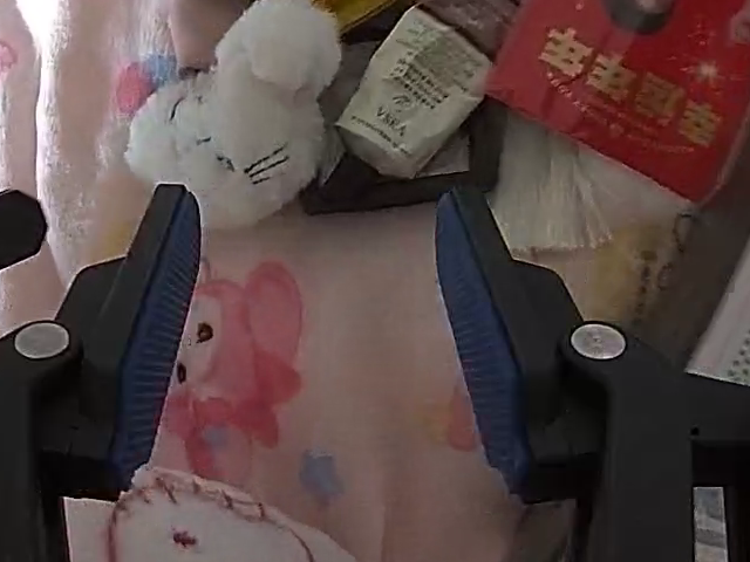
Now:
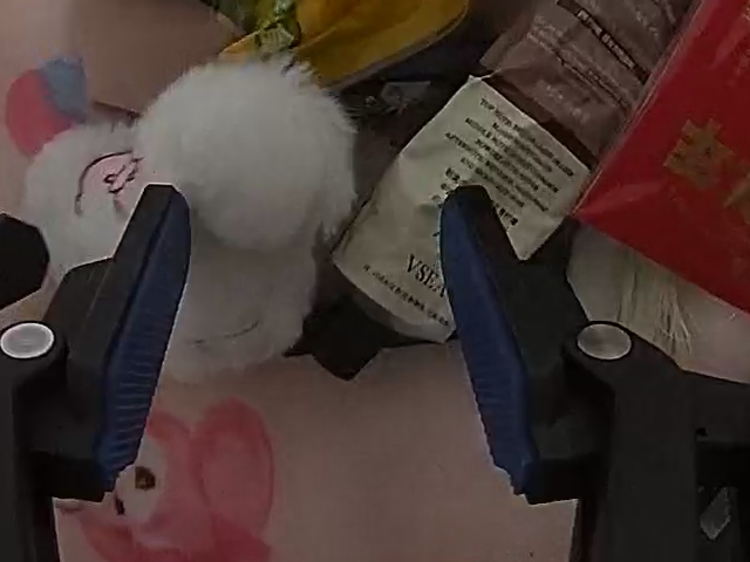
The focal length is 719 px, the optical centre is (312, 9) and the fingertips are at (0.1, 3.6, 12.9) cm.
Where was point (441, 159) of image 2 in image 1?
[395, 54]
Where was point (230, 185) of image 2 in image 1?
[263, 46]
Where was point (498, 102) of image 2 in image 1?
[425, 18]
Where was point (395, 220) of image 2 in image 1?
[371, 91]
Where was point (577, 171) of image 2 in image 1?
[482, 62]
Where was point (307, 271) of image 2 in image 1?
[317, 122]
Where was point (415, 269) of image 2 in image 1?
[385, 118]
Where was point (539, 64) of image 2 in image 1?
out of view
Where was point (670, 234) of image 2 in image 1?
[556, 106]
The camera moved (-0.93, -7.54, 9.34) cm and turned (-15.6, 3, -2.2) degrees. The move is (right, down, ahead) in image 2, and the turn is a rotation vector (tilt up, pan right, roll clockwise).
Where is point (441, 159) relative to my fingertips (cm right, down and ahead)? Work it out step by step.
Match in image 1: (395, 54)
Lens distortion: small
Corrected for the turn = (395, 54) rotated by (15.6, -3, 2.2) degrees = (360, -141)
Disparity in y = -141 - 159 = -300 px
Pixels from centre = -141 - 9 = -150 px
Depth = (focal length × move down - pixels from centre × move ahead) / disparity = (719 × (-7.54) - (-150) × 9.34) / (-300) = (-5421.26 - (-1401)) / (-300) = -4020.26 / (-300) = 13.4 cm
Right of the camera = (x - centre x) × depth / focal length = (441 - 312) × 13.4 / 719 = 2.4 cm
Down from the camera = (y - centre y) × depth / focal length = (159 - 9) × 13.4 / 719 = 2.8 cm
From the fingertips = (right, down, depth) - fingertips = (2.4, 2.8, 13.4) - (0.1, 3.6, 12.9) = (2.3, -0.8, 0.5) cm
Is that point where the fingertips would close? maybe
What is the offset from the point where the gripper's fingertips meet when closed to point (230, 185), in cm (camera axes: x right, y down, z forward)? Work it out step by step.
Match in image 1: (263, 46)
Lens distortion: small
Corrected for the turn = (263, 46) rotated by (15.6, -3, 2.2) degrees = (226, -155)
Disparity in y = -155 - 185 = -340 px
Pixels from centre = -155 - 9 = -164 px
Depth = (focal length × move down - pixels from centre × move ahead) / disparity = (719 × (-7.54) - (-164) × 9.34) / (-340) = (-5421.26 - (-1531.76)) / (-340) = -3889.5 / (-340) = 11.4 cm
Right of the camera = (x - centre x) × depth / focal length = (230 - 312) × 11.4 / 719 = -1.3 cm
Down from the camera = (y - centre y) × depth / focal length = (185 - 9) × 11.4 / 719 = 2.8 cm
From the fingertips = (right, down, depth) - fingertips = (-1.3, 2.8, 11.4) - (0.1, 3.6, 12.9) = (-1.4, -0.8, -1.5) cm
Is that point where the fingertips would close? maybe
